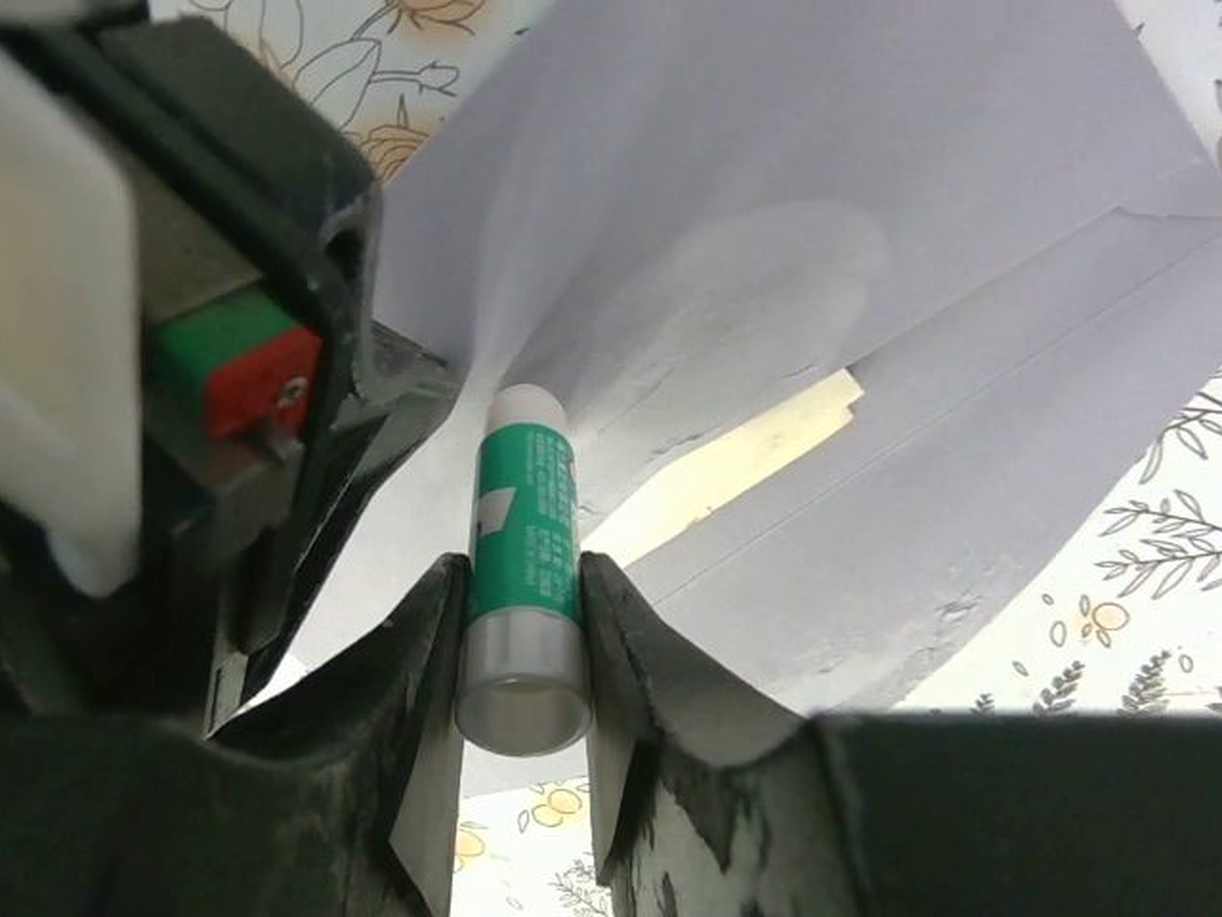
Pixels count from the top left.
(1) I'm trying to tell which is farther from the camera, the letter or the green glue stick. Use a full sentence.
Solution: Of the two, the letter and the green glue stick, the farther is the letter.
